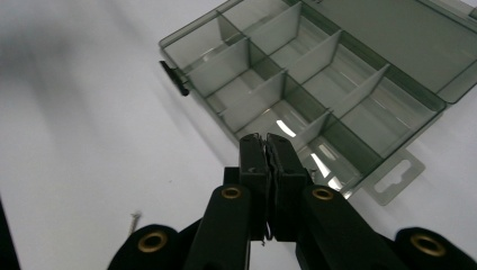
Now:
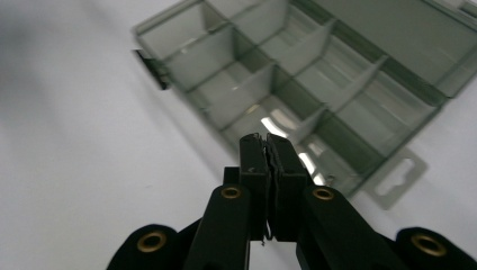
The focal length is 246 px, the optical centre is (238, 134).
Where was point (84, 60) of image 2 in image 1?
[115, 68]
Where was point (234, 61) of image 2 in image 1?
[248, 69]
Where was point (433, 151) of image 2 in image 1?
[436, 153]
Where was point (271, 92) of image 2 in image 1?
[282, 98]
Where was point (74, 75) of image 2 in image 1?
[106, 82]
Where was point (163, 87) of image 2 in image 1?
[185, 93]
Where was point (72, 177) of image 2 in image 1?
[105, 171]
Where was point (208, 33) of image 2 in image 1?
[225, 43]
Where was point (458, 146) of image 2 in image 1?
[461, 149]
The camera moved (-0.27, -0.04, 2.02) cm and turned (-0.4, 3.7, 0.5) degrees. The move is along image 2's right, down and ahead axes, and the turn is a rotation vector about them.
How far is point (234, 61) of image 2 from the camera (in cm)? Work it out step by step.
In image 1: (248, 69)
Lens distortion: small
Without the rotation = (248, 69) rotated by (0.4, -3.7, -0.5) degrees = (232, 67)
Disparity in y = 67 - 61 = 6 px, too small to triangulate
Depth by eye ≈ 22.5 cm
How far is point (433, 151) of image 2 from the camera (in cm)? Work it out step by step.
In image 1: (436, 153)
Lens distortion: small
Without the rotation = (436, 153) rotated by (0.4, -3.7, -0.5) degrees = (411, 149)
Disparity in x = 411 - 433 = -22 px
Pixels from centre = 411 - 238 = 173 px
Depth = (focal length · move right - pixels from centre · move ahead) / disparity = (246 · (-0.27) - 173 · 2.02) / (-22) = (-66.42 - 349.46) / (-22) = -415.88 / (-22) = 18.9 cm
